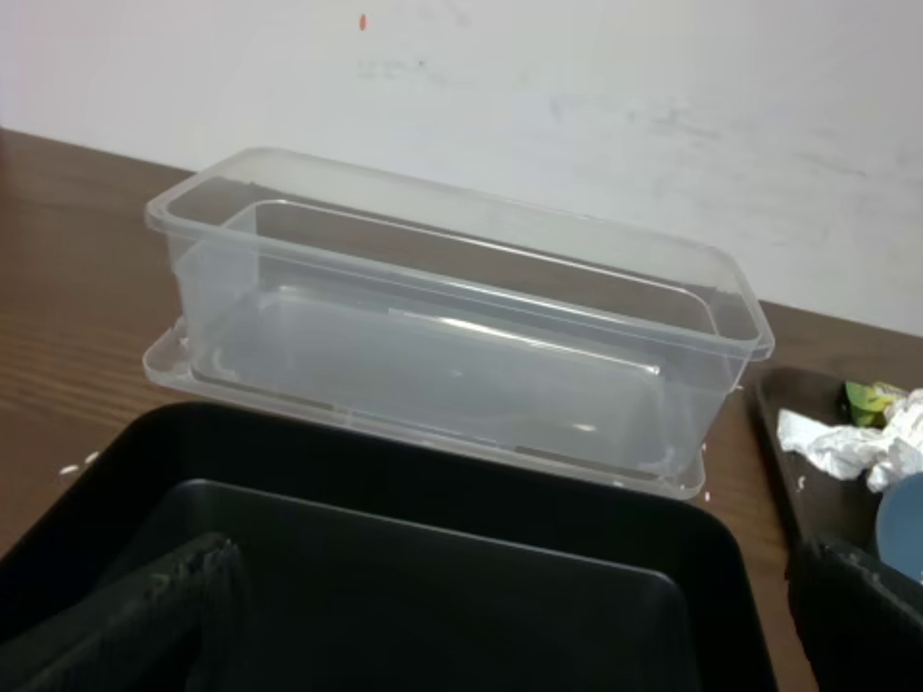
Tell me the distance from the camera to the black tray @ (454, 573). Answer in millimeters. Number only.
280

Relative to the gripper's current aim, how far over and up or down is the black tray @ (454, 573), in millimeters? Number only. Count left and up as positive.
[+27, -142]

